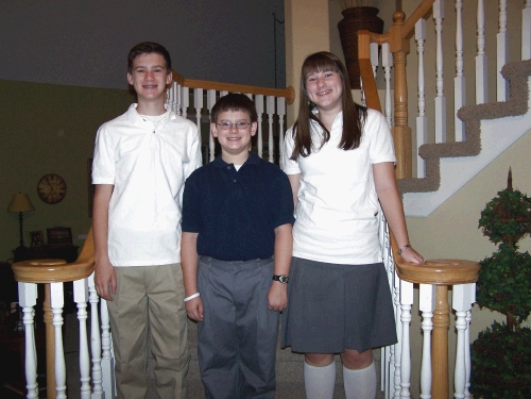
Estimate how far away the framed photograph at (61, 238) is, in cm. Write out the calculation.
Edges: (46, 237), (72, 237)
Actual size ≈ 34.1 cm
Size in the image = 72 - 46 = 26 px
Focal length ≈ 500 px
Distance from the camera = focal length · actual size / size in the image = 500 · 34.1 / 26 = 655.8 cm
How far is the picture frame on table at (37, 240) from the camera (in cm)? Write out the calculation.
Edges: (36, 230), (36, 250)
Actual size ≈ 25.7 cm
Size in the image = 250 - 230 = 20 px
Distance from the camera = focal length · actual size / size in the image = 500 · 25.7 / 20 = 642.5 cm
